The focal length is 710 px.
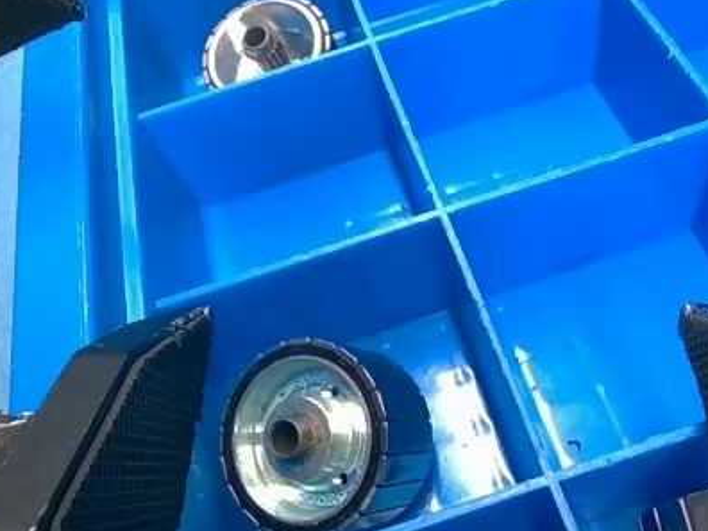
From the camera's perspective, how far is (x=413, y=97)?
17.1 cm

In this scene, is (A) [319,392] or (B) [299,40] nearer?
(A) [319,392]

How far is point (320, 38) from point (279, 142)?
29mm

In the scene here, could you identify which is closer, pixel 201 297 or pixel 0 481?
pixel 0 481

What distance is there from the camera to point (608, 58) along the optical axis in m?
0.17

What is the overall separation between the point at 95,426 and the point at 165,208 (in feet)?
0.29

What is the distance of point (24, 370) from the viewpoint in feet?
0.38

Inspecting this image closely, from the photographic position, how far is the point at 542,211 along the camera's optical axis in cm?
13.4

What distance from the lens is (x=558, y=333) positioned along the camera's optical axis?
0.485 ft

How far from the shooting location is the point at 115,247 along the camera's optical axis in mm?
135

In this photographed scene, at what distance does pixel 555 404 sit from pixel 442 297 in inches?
1.22

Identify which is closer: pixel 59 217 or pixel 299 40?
pixel 59 217

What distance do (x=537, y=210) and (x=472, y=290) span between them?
0.02m

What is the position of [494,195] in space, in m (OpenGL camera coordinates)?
(0.025, 0.013, -0.127)

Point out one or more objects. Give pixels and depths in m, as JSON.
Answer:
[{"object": "roller", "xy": [304, 438], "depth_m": 0.121}]

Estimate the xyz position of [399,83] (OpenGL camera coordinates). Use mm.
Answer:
(11, 43, -166)

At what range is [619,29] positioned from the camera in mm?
157

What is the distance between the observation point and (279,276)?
129 millimetres
